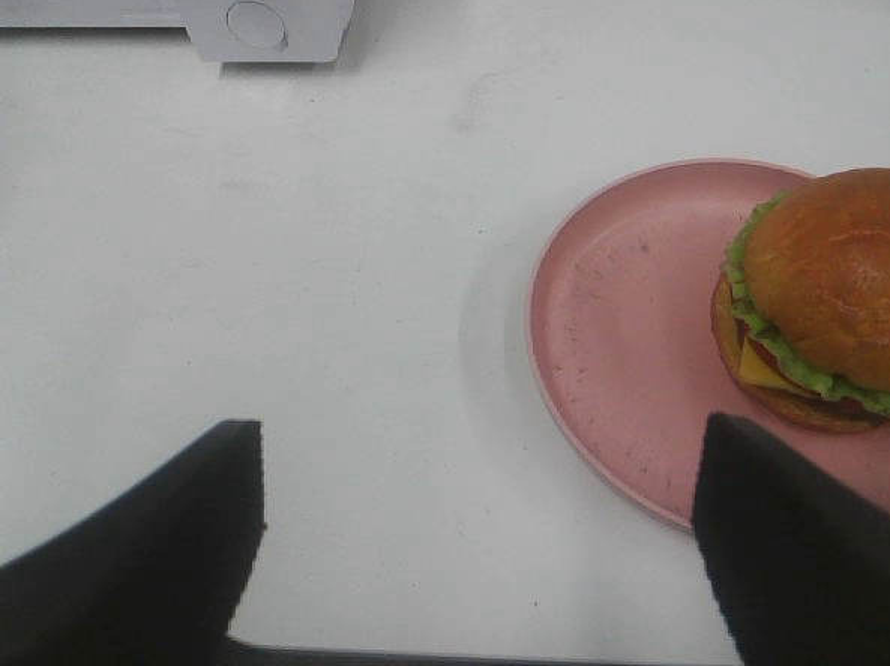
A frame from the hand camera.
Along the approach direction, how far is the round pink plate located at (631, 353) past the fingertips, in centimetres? 23.9 cm.
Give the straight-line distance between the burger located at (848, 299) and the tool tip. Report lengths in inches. 8.6 in.
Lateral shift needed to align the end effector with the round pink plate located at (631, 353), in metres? 0.082 m to the right.
